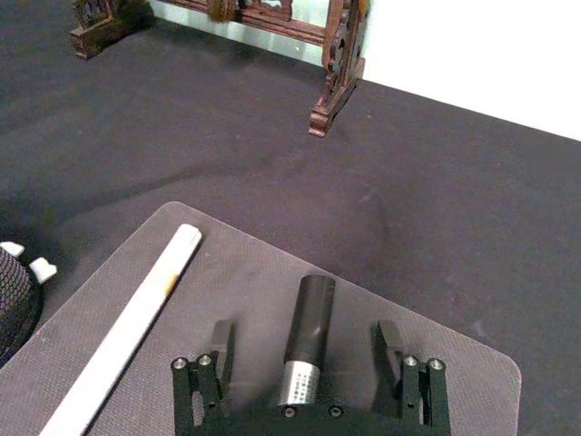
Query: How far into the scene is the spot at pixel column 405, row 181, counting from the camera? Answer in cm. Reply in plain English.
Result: Somewhere near 26.0 centimeters.
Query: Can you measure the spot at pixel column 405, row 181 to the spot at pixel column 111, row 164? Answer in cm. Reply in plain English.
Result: It comes to 21.7 centimeters.
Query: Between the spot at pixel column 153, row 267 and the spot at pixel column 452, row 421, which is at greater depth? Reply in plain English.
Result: The spot at pixel column 153, row 267.
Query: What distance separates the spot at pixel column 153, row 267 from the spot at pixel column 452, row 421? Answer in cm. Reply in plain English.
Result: It's about 17.5 centimeters.
